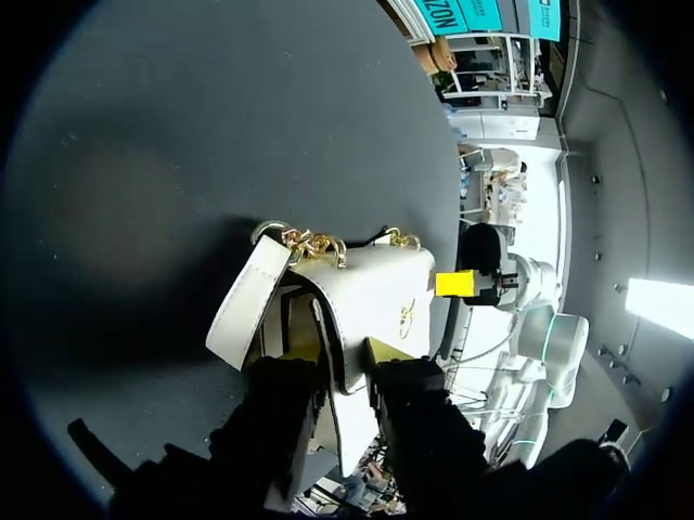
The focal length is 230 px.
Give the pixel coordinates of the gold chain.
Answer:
[316, 244]

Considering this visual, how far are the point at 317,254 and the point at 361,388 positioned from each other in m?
0.07

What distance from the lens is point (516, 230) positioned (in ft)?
12.70

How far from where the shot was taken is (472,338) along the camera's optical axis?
3.97 meters

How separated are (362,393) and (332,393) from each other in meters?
0.03

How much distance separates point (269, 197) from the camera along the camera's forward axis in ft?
0.38

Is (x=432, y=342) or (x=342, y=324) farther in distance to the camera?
(x=432, y=342)

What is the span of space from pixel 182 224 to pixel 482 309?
4.84 metres

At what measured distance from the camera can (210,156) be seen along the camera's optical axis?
8.5cm

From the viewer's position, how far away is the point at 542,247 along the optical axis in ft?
11.52

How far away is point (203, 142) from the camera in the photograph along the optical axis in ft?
0.26

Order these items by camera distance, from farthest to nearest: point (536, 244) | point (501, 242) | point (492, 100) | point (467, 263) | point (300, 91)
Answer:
point (536, 244) > point (492, 100) > point (467, 263) > point (501, 242) > point (300, 91)

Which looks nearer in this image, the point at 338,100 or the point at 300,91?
the point at 300,91

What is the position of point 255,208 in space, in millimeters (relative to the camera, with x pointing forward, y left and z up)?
(111, 47, 25)

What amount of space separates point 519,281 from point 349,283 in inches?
12.60

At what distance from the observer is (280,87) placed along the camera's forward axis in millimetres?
107

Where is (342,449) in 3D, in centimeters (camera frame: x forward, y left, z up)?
(8.7, 0.2, -9.9)

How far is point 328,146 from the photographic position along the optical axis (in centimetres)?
15.0
